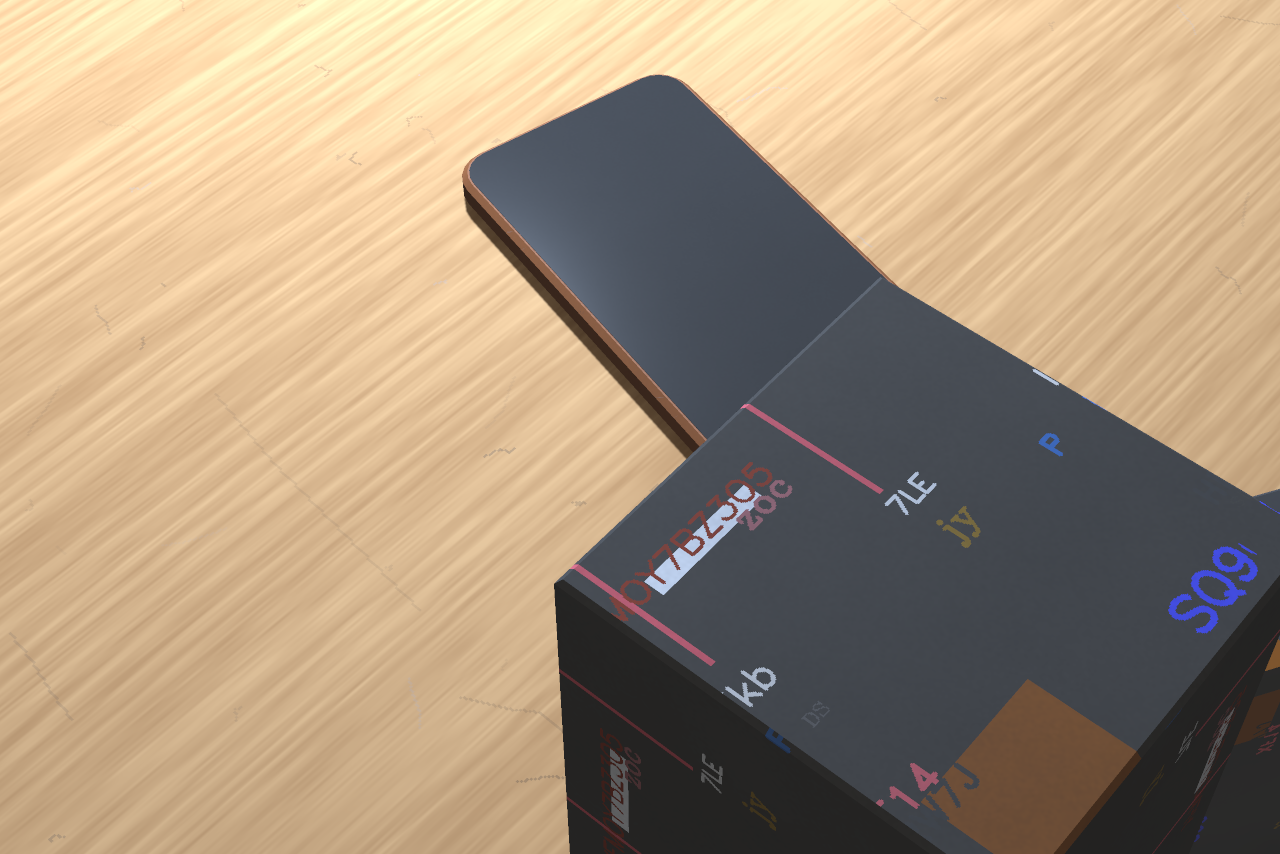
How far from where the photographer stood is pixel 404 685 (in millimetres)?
486

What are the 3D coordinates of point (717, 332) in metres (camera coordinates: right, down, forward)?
(0.019, -0.024, 0.541)

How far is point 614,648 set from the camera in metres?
0.263

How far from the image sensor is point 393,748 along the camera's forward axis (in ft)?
1.560

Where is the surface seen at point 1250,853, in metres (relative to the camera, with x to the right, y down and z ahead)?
(0.123, 0.086, 0.436)

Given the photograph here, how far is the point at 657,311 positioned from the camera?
54.5 cm

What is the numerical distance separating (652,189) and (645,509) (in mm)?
312

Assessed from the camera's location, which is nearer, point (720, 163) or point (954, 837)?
point (954, 837)

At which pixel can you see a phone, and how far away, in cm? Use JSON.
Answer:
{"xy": [670, 246], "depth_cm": 55.9}

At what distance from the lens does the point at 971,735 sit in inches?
9.78

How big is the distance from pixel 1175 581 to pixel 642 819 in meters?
0.078

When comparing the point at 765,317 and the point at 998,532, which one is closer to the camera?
the point at 998,532

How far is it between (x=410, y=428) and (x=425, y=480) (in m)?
0.017

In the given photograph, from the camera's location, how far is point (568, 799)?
304 mm

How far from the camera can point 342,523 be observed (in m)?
0.514

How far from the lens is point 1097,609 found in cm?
25.9

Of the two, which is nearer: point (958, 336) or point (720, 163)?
point (958, 336)
